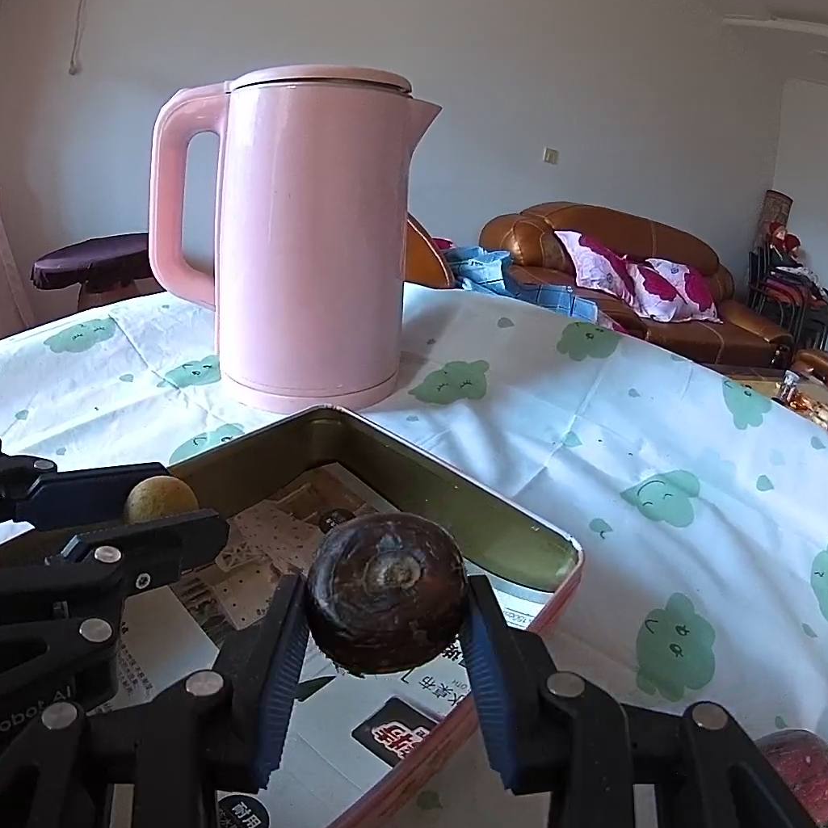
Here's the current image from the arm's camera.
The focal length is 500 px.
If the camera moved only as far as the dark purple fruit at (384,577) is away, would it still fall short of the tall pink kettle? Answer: yes
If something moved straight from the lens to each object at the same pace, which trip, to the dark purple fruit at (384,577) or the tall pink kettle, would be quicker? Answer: the dark purple fruit
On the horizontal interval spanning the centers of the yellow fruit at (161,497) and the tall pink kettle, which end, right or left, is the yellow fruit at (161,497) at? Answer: left
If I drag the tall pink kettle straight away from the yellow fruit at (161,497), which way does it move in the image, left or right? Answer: right
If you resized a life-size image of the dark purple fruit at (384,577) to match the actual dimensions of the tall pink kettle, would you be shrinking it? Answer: no
